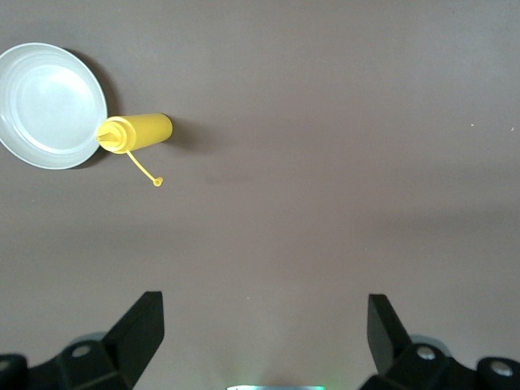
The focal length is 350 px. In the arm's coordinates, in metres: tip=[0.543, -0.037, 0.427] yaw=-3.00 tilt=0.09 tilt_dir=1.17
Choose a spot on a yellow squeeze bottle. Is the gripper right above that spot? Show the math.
Yellow squeeze bottle: at (123, 134)
Spot straight below the gripper: (294, 160)
Error right in the picture ≈ -0.206 m
Error up in the picture ≈ 0.060 m
Picture right, in the arm's axes = (cos(yaw), sin(yaw)) = (cos(-3.00), sin(-3.00)) = (-0.990, -0.141)
Picture up, in the arm's axes = (-sin(yaw), cos(yaw)) = (0.141, -0.990)
Move = error right * picture right + error up * picture up = -0.206 * (-0.990, -0.141) + 0.060 * (0.141, -0.990) = (0.212, -0.030) m
Goal = tip + move = (0.543, -0.037) + (0.212, -0.030) = (0.755, -0.067) m
Length of the move = sqrt(0.212^2 + (-0.030)^2) = 0.214 m
Lined up (within 0.02 m)? 0.214 >= 0.02, so no
